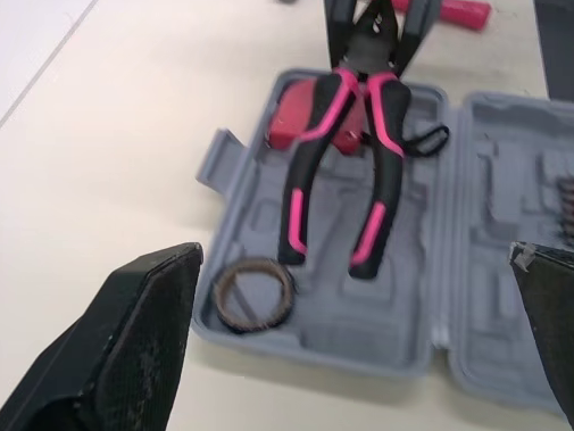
**Measure the straight-line distance from the spot at x=322, y=83 to the spot at x=121, y=428.
[a] 19.2 centimeters
[b] 9.4 centimeters**
a

**What's the range from the camera to the spot at x=121, y=428?
[a] 13.0 centimeters
[b] 3.1 centimeters
[c] 6.4 centimeters
[d] 1.5 centimeters**
c

**How far from the spot at x=382, y=64 is the spot at x=51, y=90?
[a] 18.7 centimeters
[b] 38.0 centimeters
[c] 26.7 centimeters**
c

**From the camera's point of view, is the spot at x=398, y=57 more than 50 centimeters away?
[a] Yes
[b] No**
b

**From the camera's viewpoint, is the spot at x=382, y=64 closer in than the spot at x=51, y=90?
[a] Yes
[b] No**
a

